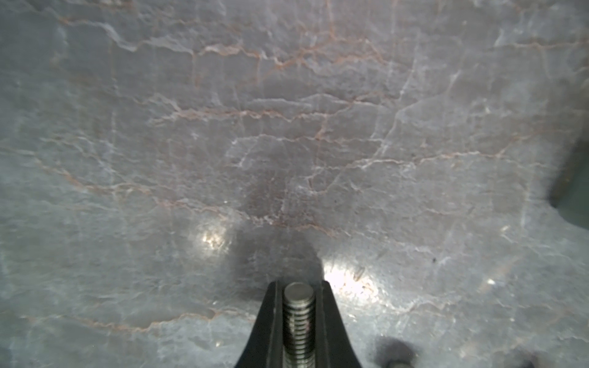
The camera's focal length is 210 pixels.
Q1. Estimate how far from the lens the spot at (x=487, y=19) is. Answer in centimeters. Reply in plain English.
A1. The camera is 8.2 centimetres from the spot at (x=487, y=19).

Q2. how far away is the spot at (x=487, y=19) from the spot at (x=356, y=245)
Answer in centimeters. Reply in plain English.
A2. Approximately 10.2 centimetres.

Q3. Say how far the spot at (x=362, y=315) is from the spot at (x=135, y=139). Answer in centimeters. Reply in plain English.
A3. Best guess: 12.7 centimetres.

Q4. How much further from the lens than the spot at (x=164, y=20) is the spot at (x=362, y=315) in centimeters? Reply in plain English.
A4. Around 3.1 centimetres deeper.

Q5. I'm trying to figure out if the spot at (x=135, y=139) or the spot at (x=446, y=251) is closer to the camera. Which? Reply in plain English.
A5. the spot at (x=135, y=139)

Q6. What is the distance between the camera and the spot at (x=198, y=80) in centimeters? Reply in plain English.
A6. It's 7.8 centimetres away.

Q7. What is the depth value of the spot at (x=356, y=245) in centimeters? Reply in plain English.
A7. Looks like 9.7 centimetres.

